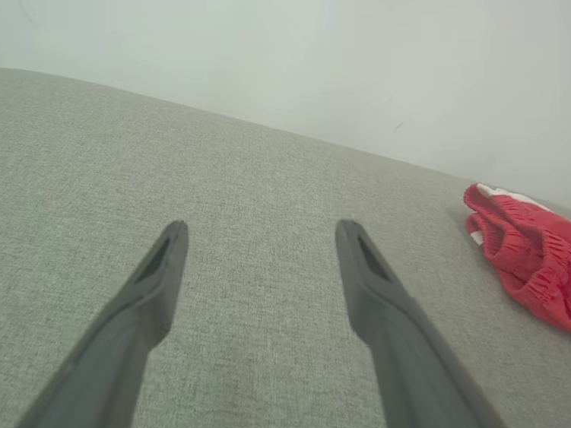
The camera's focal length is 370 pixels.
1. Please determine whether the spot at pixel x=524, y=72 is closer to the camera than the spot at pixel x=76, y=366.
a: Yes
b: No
b
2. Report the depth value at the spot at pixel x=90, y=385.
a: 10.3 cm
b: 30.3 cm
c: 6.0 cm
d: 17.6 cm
c
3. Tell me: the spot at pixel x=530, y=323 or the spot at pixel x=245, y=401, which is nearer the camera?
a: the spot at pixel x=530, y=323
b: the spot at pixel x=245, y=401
b
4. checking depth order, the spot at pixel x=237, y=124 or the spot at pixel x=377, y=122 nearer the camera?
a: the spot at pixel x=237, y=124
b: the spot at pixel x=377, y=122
a
